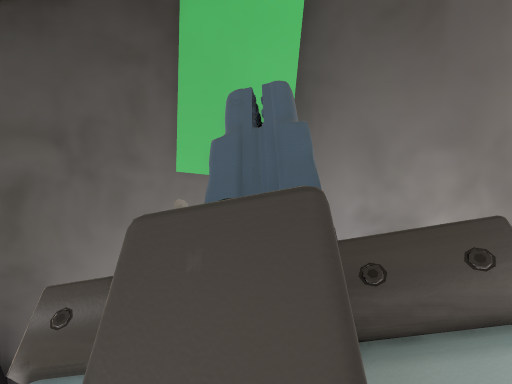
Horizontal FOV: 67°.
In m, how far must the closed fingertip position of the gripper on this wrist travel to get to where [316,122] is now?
0.163

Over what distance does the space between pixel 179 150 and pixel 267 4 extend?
113mm

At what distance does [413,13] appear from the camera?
28.3 centimetres

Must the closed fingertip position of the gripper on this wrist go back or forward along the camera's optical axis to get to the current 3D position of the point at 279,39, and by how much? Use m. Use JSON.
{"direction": "forward", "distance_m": 0.095}

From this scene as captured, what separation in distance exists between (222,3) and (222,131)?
0.268 feet

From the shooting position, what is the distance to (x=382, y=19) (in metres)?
0.286

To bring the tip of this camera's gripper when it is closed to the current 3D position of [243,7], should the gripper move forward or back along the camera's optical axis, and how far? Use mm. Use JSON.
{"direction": "forward", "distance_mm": 92}

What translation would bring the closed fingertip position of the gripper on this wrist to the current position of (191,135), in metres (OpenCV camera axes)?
(-0.049, -0.009, 0.117)

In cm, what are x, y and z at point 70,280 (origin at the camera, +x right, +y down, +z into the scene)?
(-17.9, 8.5, 37.1)

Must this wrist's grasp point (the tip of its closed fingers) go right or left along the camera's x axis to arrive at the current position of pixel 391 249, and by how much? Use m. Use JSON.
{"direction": "right", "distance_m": 0.021}

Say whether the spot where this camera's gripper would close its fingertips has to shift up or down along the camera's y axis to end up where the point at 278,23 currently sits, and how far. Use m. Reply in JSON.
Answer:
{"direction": "up", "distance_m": 0.077}

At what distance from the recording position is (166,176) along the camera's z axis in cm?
33.5

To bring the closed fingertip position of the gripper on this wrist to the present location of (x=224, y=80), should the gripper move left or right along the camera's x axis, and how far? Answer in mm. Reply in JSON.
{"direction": "left", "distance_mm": 25}

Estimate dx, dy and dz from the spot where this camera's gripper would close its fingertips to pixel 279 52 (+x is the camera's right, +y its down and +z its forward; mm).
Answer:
(12, -60, 97)

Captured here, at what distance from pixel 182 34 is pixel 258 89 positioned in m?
0.062

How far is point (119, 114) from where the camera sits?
325 millimetres

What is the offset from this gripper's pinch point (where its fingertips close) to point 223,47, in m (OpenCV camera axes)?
(-0.025, -0.065, 0.100)

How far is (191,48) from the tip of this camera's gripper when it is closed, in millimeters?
129

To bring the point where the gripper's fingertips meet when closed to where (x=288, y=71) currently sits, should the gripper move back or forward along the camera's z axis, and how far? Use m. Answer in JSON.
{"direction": "forward", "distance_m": 0.100}

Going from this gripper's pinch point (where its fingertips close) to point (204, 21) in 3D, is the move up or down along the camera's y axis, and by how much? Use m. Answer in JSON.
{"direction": "up", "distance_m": 0.080}
